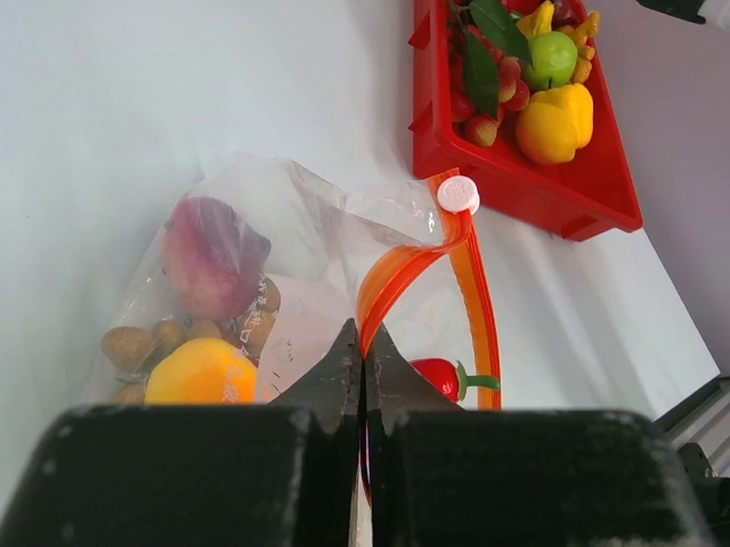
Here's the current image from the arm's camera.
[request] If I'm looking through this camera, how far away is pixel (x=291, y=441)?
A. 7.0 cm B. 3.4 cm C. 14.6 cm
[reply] B
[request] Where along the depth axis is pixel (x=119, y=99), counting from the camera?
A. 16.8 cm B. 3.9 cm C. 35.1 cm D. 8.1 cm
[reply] C
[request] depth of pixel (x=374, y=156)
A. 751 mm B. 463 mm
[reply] B
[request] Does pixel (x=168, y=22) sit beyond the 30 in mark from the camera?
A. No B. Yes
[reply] A
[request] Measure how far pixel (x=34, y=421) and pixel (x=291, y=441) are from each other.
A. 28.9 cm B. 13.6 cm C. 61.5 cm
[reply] A
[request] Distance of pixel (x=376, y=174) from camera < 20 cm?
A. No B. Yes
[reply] A
